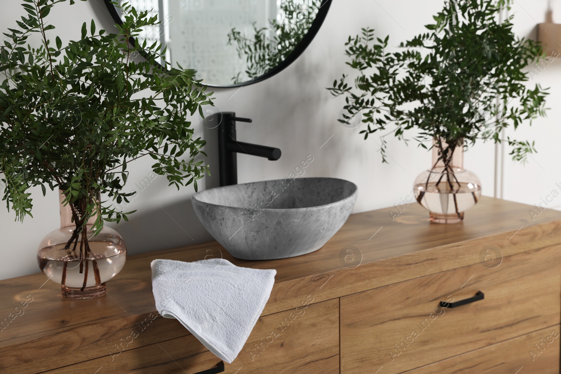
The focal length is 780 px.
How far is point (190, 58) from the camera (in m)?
1.95
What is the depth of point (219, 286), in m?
1.61
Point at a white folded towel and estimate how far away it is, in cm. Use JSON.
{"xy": [212, 300], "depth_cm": 158.3}
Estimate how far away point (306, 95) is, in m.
2.15
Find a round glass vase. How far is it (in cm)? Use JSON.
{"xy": [83, 261], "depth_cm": 160.9}
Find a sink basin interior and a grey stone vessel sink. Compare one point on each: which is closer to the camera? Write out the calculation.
Sink basin interior: at (280, 193), depth: about 206.8 cm
Grey stone vessel sink: at (275, 215), depth: about 172.4 cm
Depths: 172.4 < 206.8
Closer to the camera: grey stone vessel sink
